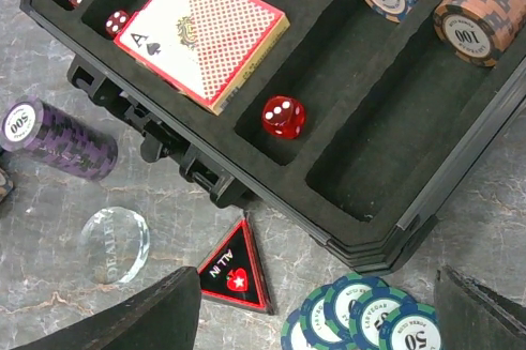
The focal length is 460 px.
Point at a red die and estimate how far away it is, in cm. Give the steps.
Location: (284, 118)
Endpoints: (263, 110), (303, 123)
Span in the image = √((303 − 263)² + (123 − 110)²) = 42 px
Actual span ≈ 2.3 cm
Distance from the camera = focal length × actual span ÷ span in the image = 460 × 2.3 ÷ 42 = 25.2 cm
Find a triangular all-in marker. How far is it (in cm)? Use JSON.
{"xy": [230, 271], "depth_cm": 29.2}
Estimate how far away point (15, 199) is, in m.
0.382
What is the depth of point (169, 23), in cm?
26.7
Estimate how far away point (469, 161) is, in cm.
22.5
